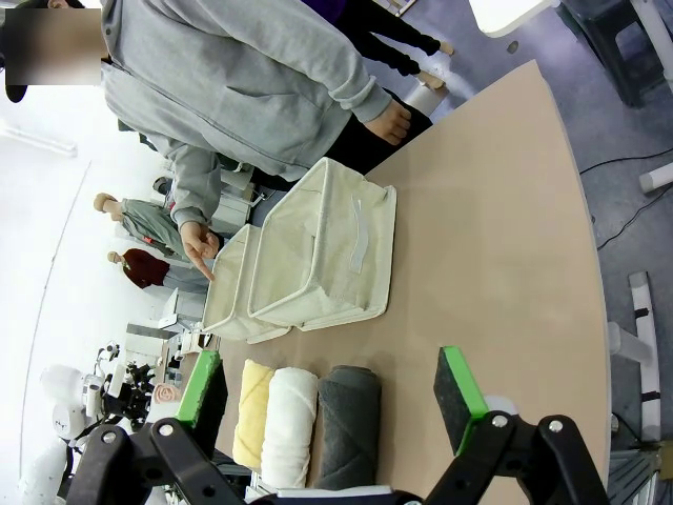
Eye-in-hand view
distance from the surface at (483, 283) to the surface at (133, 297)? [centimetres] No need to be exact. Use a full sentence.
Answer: The Euclidean distance from the surface at (483, 283) to the surface at (133, 297) measures 572 cm.
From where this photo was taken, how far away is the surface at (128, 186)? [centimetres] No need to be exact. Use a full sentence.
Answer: The range from the camera to the surface at (128, 186) is 571 cm.
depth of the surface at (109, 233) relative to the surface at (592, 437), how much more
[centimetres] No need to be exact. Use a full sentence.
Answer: In this image, the surface at (109, 233) is behind the surface at (592, 437) by roughly 494 cm.
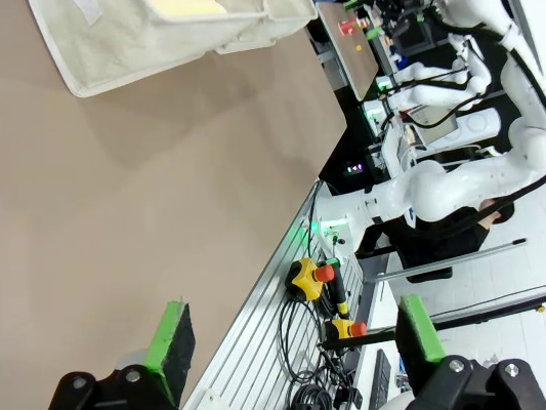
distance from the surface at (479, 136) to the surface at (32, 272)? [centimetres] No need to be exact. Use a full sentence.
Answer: The Euclidean distance from the surface at (479, 136) to the surface at (32, 272) measures 453 cm.
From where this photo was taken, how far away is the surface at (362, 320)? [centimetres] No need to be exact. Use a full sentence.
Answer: The range from the camera to the surface at (362, 320) is 117 cm.
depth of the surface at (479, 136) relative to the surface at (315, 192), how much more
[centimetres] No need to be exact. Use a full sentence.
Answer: In this image, the surface at (479, 136) is behind the surface at (315, 192) by roughly 271 cm.
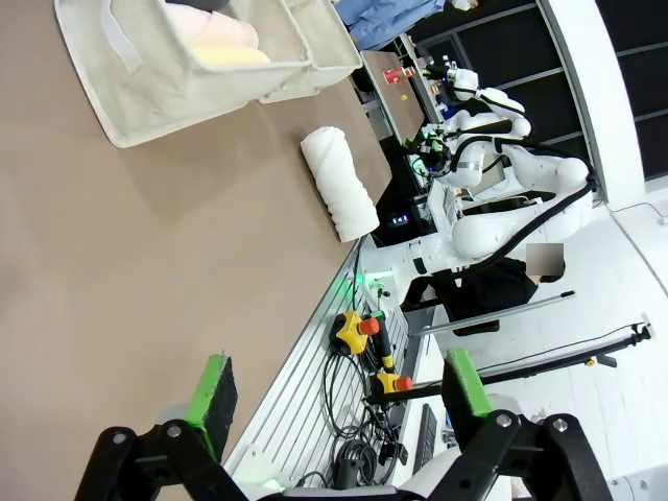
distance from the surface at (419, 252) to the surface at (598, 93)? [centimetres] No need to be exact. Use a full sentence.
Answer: The Euclidean distance from the surface at (419, 252) to the surface at (598, 93) measures 380 cm.
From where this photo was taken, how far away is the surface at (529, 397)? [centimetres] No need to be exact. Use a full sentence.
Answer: The range from the camera to the surface at (529, 397) is 262 cm.
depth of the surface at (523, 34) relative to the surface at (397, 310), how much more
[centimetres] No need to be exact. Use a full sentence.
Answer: In this image, the surface at (523, 34) is behind the surface at (397, 310) by roughly 210 cm.
